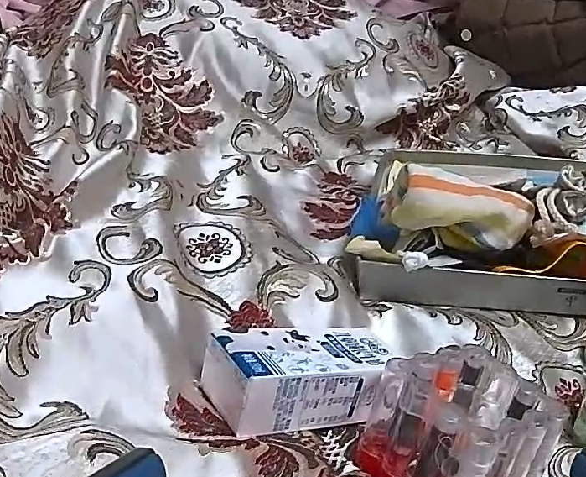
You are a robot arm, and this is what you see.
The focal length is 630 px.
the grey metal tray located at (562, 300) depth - 44.8 cm
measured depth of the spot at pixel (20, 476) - 23.1 cm
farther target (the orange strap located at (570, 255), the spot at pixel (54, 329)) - the orange strap located at (570, 255)
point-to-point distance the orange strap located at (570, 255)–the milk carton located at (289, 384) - 27.7 cm
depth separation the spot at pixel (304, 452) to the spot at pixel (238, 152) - 39.9 cm
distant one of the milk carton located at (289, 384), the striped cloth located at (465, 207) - the striped cloth
